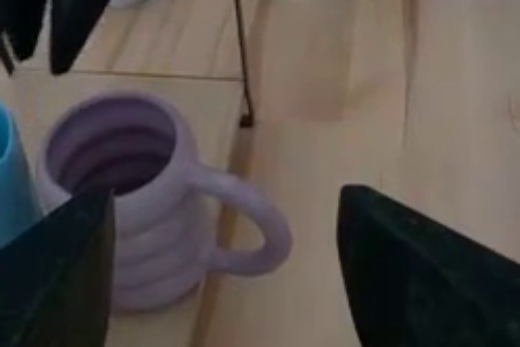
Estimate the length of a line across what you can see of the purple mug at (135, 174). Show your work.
Real size ≈ 12.3 cm
Edge pixels: (85, 102), (205, 273)
Size in the image = sqrt((205 - 85)^2 + (273 - 102)^2) = 209 px
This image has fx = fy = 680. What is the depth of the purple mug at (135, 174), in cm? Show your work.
Depth = focal length * real size / size in the image = 680 * 12.3 / 209 = 40.0 cm
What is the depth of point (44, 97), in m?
0.548
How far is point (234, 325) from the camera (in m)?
0.435
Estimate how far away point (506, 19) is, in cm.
59.9
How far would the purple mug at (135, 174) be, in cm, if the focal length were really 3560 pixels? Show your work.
Depth = focal length * real size / size in the image = 3560 * 12.3 / 209 = 209.5 cm
